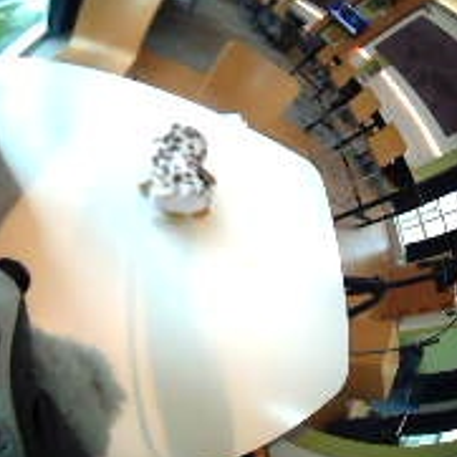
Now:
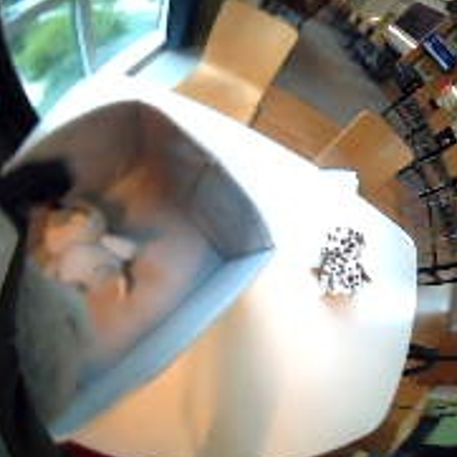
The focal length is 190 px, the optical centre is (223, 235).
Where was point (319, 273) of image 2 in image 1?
[147, 188]
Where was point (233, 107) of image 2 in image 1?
[101, 68]
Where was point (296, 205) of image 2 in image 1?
[118, 121]
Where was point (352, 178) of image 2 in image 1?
[236, 119]
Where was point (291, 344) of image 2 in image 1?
[121, 289]
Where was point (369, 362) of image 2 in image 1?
[280, 304]
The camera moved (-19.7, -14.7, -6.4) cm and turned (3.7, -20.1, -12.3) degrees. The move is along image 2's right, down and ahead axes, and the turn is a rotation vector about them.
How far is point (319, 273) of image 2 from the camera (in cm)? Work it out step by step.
In image 1: (147, 188)
Lens distortion: too large to triangulate
Depth: about 37.8 cm
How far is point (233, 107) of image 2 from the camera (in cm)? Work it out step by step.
In image 1: (101, 68)
Lens distortion: too large to triangulate
Depth: about 79.9 cm
